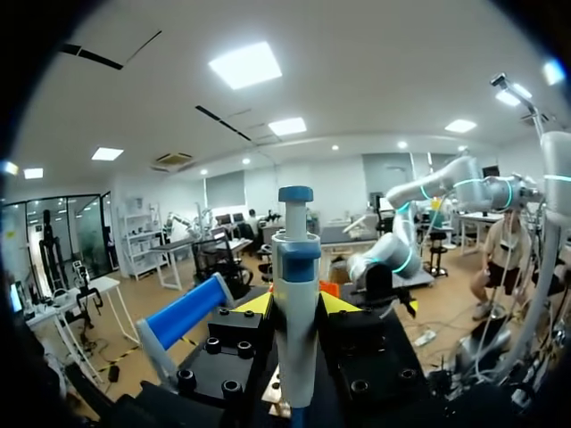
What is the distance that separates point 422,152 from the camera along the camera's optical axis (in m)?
4.659

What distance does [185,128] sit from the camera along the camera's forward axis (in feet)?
7.800

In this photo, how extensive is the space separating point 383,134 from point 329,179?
2196mm

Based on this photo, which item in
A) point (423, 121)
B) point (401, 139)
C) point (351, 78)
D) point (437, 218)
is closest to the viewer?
point (351, 78)

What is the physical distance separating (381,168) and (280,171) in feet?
10.092

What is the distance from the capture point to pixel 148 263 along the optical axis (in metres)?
3.512

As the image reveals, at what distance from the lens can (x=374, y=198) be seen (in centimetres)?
517.4

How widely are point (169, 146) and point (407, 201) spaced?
3.789 m

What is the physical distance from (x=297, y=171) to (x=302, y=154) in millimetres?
691

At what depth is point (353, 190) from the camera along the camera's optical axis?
5329 mm

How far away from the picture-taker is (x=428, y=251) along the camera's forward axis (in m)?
3.231

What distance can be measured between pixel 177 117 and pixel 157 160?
1.931 meters

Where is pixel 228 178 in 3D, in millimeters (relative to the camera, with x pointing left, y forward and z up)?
(2137, 5808, 1454)

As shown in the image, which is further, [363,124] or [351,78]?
[363,124]

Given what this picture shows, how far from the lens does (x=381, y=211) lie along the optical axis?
4.892 m

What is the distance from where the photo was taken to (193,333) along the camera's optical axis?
1588 mm

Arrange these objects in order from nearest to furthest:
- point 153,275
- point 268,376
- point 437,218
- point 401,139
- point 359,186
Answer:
point 268,376 → point 437,218 → point 153,275 → point 401,139 → point 359,186

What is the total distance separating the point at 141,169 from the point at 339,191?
5495 millimetres

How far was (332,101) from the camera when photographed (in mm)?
2323

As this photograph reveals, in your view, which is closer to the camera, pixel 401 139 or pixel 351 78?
pixel 351 78

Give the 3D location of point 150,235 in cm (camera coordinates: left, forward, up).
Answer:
(363.8, 377.1, -31.5)

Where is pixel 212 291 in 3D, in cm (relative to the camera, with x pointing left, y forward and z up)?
(21.4, 44.2, -17.8)

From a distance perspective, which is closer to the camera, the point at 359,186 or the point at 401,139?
the point at 401,139
